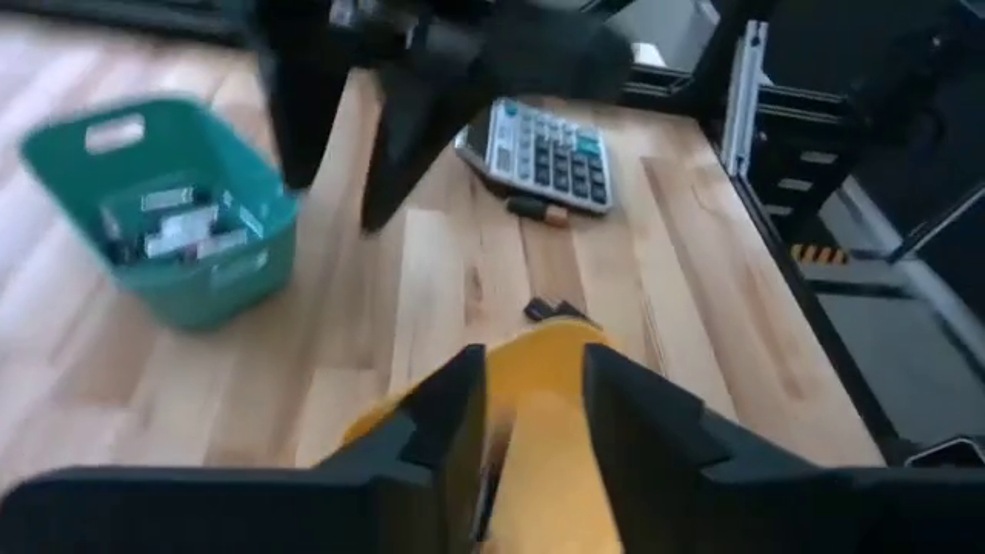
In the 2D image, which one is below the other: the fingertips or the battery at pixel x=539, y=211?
the fingertips
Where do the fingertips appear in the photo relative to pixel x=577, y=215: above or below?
below
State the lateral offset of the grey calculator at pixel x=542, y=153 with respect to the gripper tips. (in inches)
right: 1.1 in
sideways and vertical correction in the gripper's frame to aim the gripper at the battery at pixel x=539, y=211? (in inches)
right: 0.9 in, down: 1.1 in
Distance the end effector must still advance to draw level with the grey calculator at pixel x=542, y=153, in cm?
34.2 cm
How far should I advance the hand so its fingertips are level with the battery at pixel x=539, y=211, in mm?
299 mm
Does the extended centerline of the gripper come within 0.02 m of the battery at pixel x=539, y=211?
no
